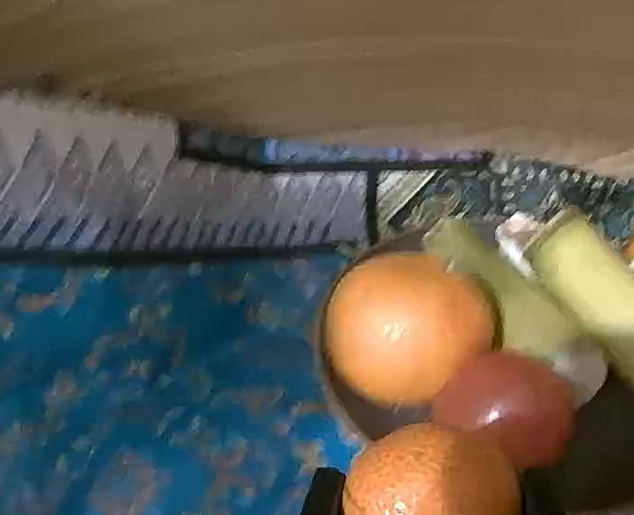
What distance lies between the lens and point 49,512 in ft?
0.628

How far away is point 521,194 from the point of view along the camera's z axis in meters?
0.332

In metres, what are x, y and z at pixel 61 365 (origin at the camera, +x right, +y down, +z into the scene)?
(-0.113, 0.042, 0.222)

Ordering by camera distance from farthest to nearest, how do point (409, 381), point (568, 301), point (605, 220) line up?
point (605, 220) → point (568, 301) → point (409, 381)

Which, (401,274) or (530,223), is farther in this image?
(530,223)

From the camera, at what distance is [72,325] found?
213 millimetres

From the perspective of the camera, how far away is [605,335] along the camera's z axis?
20.0cm

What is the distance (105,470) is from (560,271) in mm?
207

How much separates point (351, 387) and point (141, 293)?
0.097m

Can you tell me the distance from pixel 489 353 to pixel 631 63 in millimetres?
244

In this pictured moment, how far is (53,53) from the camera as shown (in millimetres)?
265

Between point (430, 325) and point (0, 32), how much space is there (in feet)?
0.884

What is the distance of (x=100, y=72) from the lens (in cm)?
27.7

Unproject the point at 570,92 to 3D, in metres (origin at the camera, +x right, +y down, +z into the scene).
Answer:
(0.153, -0.110, 0.316)

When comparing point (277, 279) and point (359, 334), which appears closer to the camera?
point (359, 334)

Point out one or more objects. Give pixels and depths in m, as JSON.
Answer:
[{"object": "wooden wall", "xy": [434, 10], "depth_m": 0.281}, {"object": "tangerine", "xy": [429, 512], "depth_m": 0.087}]

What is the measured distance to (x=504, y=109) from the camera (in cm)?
32.0

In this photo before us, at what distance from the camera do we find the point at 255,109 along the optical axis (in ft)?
0.996
